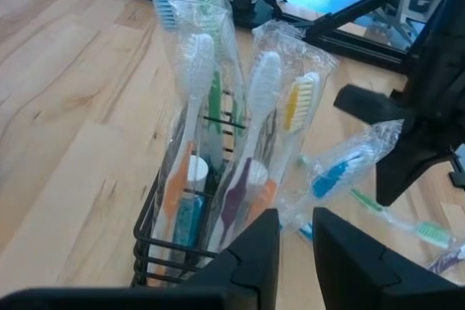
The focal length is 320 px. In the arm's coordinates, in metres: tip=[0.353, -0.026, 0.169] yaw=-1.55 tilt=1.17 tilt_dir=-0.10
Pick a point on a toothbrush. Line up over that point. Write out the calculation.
Toothbrush: at (265, 73)
Going straight down, the gripper lands: below the image
Error right in the image ~ -0.016 m
Error up in the image ~ 0.071 m
Image right, in the arm's axes = (cos(yaw), sin(yaw)) = (cos(-1.55), sin(-1.55)) = (0.021, -1.000)
Image up, in the arm's axes = (-sin(yaw), cos(yaw)) = (1.000, 0.021)
Move = error right * image right + error up * image up = -0.016 * (0.021, -1.000) + 0.071 * (1.000, 0.021) = (0.071, 0.017) m
New position = tip + move = (0.353, -0.026) + (0.071, 0.017) = (0.424, -0.009) m
Length of the move = sqrt(0.071**2 + 0.017**2) = 0.073 m
Lined up before moving (within 0.02 m)? 0.073 >= 0.02, so no
